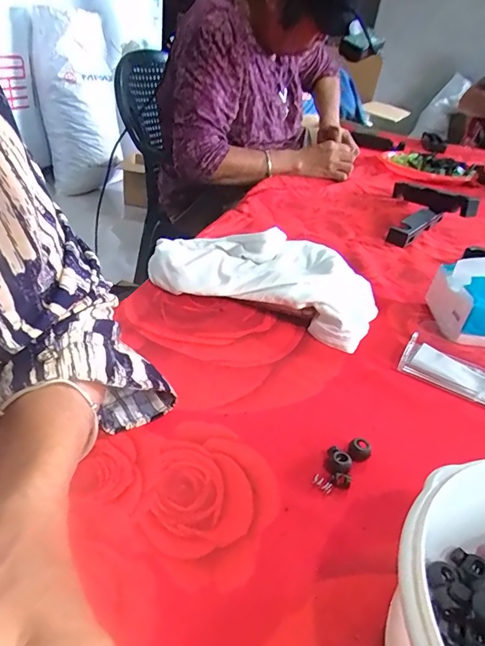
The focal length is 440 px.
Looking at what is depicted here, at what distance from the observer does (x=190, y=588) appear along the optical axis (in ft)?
0.72

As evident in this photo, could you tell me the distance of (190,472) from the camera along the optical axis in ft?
0.91

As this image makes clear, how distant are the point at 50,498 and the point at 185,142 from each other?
2.390ft

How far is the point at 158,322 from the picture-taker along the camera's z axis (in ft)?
1.34

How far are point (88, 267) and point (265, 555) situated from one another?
219 mm

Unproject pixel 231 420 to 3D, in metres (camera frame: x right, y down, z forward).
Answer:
(-0.008, 0.072, 0.321)

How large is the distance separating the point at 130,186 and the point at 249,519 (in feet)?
5.75

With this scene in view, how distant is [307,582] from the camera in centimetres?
22.9

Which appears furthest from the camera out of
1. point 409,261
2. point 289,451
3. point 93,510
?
point 409,261

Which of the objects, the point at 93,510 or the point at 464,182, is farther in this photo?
the point at 464,182

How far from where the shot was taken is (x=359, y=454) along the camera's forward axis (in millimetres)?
301

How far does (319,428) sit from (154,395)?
124 millimetres

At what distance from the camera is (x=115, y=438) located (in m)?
0.29

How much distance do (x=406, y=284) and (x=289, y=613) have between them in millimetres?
412

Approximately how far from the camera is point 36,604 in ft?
0.50

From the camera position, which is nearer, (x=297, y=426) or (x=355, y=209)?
(x=297, y=426)

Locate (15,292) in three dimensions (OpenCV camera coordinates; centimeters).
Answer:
(-12.6, -1.7, 24.3)

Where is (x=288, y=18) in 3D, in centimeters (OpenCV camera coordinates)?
(9.0, -59.4, 85.0)

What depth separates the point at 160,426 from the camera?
0.30m

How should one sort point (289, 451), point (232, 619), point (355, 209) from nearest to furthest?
point (232, 619) → point (289, 451) → point (355, 209)

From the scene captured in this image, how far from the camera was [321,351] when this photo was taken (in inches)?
16.13

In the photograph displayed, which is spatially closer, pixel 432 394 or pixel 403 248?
pixel 432 394

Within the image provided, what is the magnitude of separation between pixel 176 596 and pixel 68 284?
0.629ft
